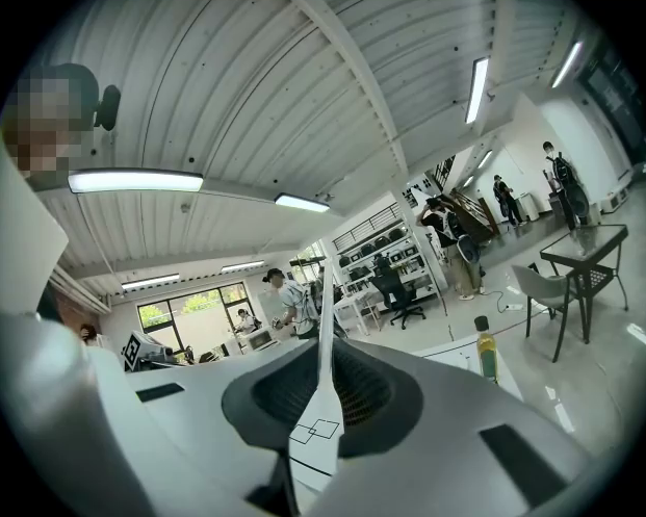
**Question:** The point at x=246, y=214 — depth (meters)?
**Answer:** 2.811 meters

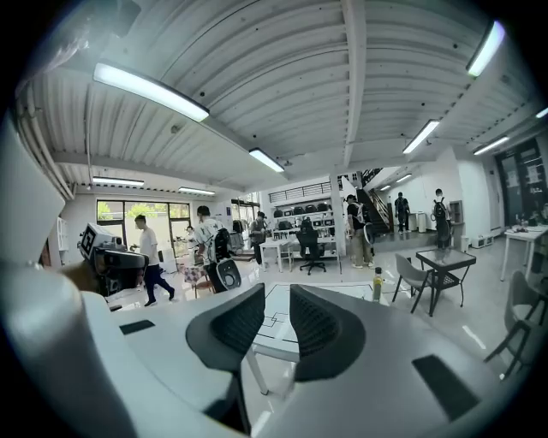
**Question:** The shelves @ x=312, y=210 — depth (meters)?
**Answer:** 3.967 meters

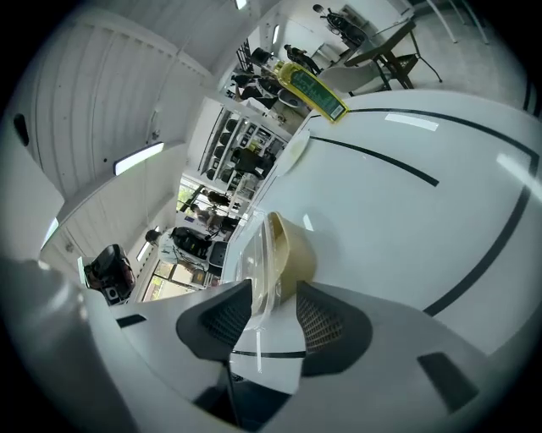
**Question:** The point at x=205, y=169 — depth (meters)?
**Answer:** 3.465 meters

